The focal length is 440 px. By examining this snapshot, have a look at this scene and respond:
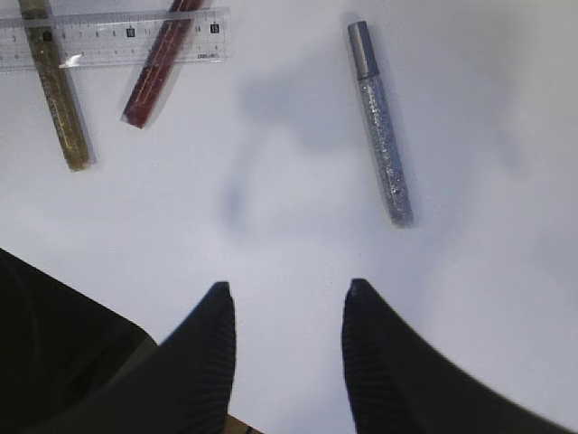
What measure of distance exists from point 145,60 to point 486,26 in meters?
0.209

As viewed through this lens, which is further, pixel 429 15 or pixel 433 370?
pixel 429 15

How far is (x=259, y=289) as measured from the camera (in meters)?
0.303

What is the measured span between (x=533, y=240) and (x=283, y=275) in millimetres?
166

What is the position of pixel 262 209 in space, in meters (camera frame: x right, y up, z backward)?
(-0.019, -0.007, -0.294)

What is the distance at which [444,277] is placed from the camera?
298 mm

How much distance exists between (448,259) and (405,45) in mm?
140

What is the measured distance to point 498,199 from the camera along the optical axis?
28.9cm

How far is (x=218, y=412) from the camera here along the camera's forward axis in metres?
0.095

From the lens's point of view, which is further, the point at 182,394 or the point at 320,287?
the point at 320,287

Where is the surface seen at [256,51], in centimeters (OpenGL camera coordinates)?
(-2.2, 9.2, -27.9)

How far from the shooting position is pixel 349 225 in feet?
0.966

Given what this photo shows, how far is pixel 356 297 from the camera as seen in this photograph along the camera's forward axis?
10.5 centimetres

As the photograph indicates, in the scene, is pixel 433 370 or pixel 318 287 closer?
pixel 433 370

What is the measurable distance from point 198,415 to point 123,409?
15 millimetres

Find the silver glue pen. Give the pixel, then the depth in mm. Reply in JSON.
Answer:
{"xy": [379, 122], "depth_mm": 274}

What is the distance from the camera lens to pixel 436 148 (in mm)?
285

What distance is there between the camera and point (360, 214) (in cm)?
29.3
